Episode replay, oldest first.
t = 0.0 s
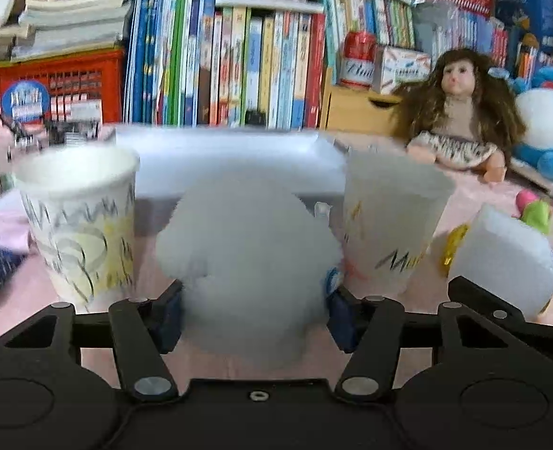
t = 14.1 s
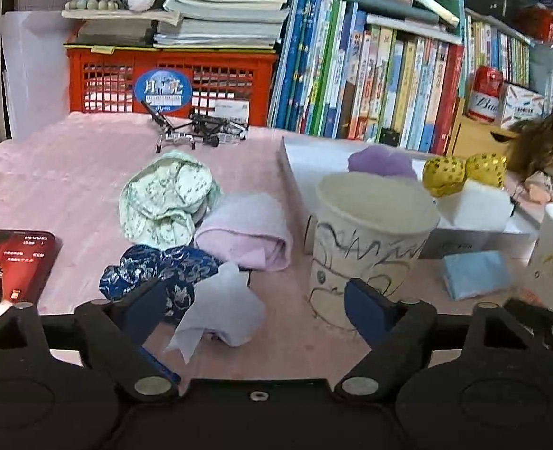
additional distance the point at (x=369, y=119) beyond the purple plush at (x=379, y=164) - 10.9 inches.
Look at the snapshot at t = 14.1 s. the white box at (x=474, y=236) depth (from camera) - 11.8 inches.
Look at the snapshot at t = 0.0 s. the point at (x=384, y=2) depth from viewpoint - 24.1 inches.
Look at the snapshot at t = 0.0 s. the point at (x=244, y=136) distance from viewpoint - 18.9 inches.
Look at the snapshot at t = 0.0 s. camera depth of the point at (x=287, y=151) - 19.5 inches.
